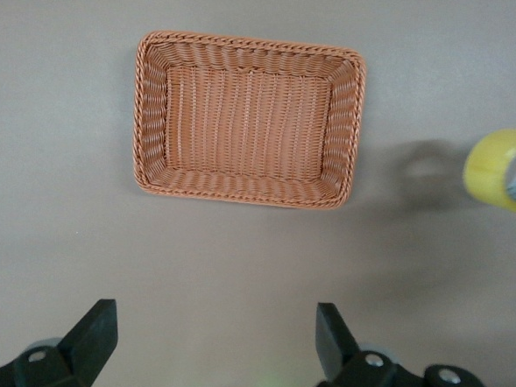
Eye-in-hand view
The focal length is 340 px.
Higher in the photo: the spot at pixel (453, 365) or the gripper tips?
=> the gripper tips
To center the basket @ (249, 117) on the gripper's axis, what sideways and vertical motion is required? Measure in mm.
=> right: 26 mm, then up: 145 mm
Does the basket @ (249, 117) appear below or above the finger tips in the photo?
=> above
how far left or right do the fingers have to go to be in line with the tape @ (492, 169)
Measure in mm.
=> right: 293 mm
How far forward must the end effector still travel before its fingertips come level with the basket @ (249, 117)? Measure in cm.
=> 36.4 cm
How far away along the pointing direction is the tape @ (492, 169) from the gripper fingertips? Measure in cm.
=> 21.7 cm
